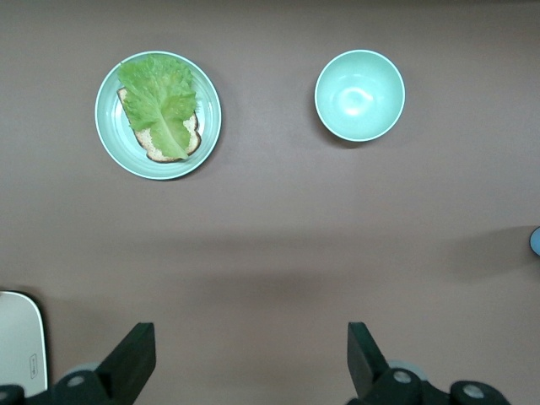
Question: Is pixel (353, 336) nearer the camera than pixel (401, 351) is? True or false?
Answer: True.

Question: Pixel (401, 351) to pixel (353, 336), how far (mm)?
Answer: Around 533 mm.

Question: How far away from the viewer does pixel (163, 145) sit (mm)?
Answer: Around 503 mm.

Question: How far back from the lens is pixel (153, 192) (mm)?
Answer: Around 553 mm.

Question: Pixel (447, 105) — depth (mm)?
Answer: Around 545 mm.

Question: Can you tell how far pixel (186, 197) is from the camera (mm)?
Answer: Around 555 mm.

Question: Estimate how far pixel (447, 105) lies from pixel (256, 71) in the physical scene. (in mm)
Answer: Around 325 mm.

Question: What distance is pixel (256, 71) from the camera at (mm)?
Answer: Around 535 mm.

